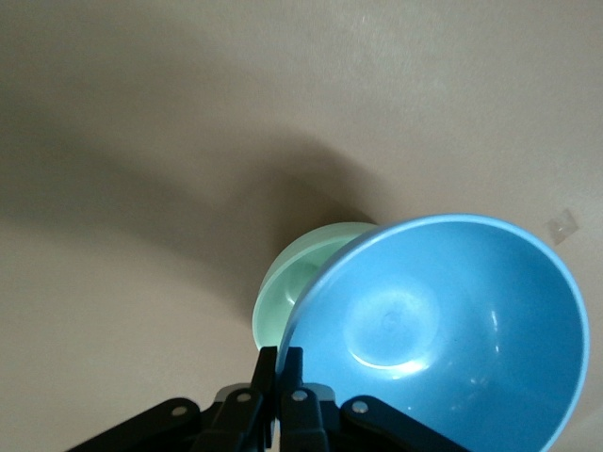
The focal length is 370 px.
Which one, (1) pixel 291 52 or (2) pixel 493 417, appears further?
(1) pixel 291 52

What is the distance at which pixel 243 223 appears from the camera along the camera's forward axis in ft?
0.87

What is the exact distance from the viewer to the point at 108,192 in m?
0.24

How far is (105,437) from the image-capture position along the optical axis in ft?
0.32

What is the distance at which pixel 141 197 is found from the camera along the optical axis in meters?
0.24

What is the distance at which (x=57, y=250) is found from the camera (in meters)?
0.26

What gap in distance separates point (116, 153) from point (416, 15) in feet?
0.67

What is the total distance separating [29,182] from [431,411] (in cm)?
26.9

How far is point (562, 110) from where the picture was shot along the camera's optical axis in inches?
10.16

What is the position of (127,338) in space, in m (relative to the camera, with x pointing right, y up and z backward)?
(-0.146, -0.090, -0.300)

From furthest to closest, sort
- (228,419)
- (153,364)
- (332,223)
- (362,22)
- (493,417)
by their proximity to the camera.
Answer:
(153,364)
(332,223)
(362,22)
(493,417)
(228,419)

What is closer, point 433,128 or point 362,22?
point 362,22

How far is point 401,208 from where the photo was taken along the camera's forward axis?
27.8 cm

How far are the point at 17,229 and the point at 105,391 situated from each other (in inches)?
6.60

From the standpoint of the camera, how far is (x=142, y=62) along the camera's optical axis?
0.21 m

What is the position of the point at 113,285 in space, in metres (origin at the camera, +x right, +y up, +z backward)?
(-0.144, -0.042, -0.274)

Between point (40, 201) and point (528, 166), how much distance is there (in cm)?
34.7

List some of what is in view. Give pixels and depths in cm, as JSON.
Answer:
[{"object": "blue bowl", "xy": [443, 330], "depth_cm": 17.7}]
